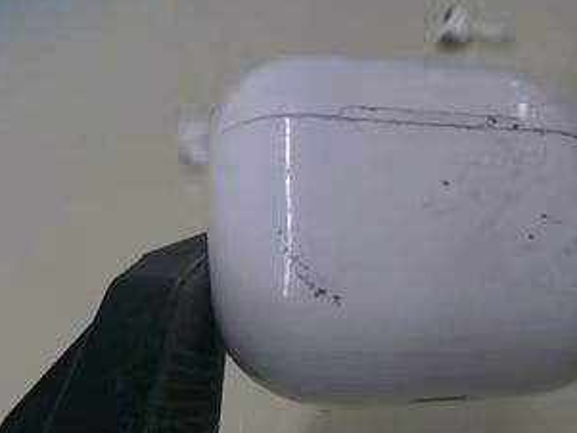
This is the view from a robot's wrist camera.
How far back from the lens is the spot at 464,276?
82 millimetres.
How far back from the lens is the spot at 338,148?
89 millimetres.
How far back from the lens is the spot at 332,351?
80 millimetres.
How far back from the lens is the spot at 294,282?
81 millimetres.
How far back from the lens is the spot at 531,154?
92 millimetres.
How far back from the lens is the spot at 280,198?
86 millimetres.
